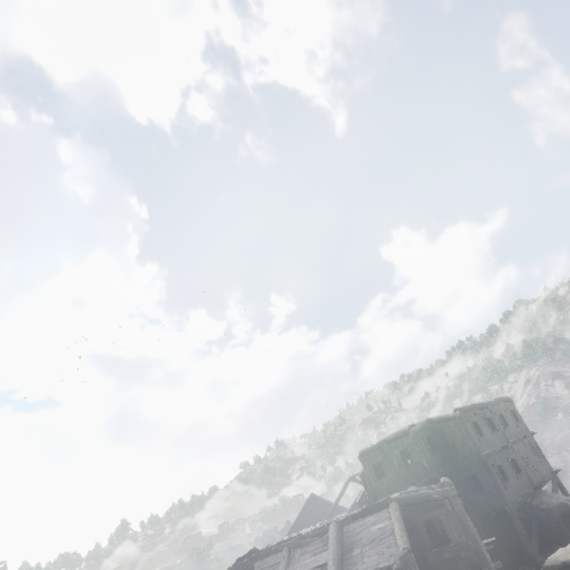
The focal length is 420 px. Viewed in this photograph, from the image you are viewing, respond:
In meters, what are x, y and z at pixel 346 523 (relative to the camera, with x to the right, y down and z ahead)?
(2.74, 9.93, 17.70)

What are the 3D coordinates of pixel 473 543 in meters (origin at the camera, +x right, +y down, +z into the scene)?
(7.02, 9.47, 15.01)

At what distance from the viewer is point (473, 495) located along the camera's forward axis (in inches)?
948

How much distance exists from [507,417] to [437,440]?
289 inches

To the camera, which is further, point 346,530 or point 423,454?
point 423,454

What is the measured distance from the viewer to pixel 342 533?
16253 millimetres

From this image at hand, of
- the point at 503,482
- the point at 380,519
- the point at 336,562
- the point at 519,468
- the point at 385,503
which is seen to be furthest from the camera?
the point at 519,468

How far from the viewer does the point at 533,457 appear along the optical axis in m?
28.1

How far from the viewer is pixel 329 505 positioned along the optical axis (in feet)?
166

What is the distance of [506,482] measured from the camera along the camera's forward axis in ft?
78.0

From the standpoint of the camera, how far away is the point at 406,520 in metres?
16.0

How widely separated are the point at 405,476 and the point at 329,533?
10.8m

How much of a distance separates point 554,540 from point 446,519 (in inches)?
575

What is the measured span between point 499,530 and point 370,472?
833 cm

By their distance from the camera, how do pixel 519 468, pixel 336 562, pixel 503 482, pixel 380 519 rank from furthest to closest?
1. pixel 519 468
2. pixel 503 482
3. pixel 380 519
4. pixel 336 562

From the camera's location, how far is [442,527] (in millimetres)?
25119

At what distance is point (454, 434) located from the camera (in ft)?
84.0

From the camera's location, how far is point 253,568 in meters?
17.4

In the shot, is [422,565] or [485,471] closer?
[422,565]

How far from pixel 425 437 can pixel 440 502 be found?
33.3ft

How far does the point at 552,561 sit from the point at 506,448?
1133cm

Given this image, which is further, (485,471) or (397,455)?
(397,455)

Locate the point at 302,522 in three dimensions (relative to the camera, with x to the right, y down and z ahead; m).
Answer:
(2.54, 27.65, 50.25)
